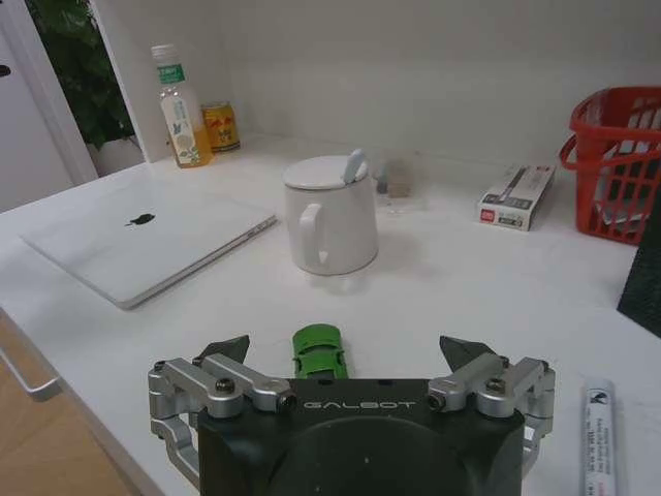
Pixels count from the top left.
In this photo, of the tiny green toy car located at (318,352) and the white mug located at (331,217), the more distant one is the white mug.
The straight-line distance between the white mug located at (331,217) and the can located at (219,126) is 18.9 inches.
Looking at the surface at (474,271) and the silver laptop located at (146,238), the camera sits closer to the surface at (474,271).
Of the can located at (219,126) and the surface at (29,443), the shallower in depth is the can located at (219,126).
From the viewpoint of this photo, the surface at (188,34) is 30.2 inches away.
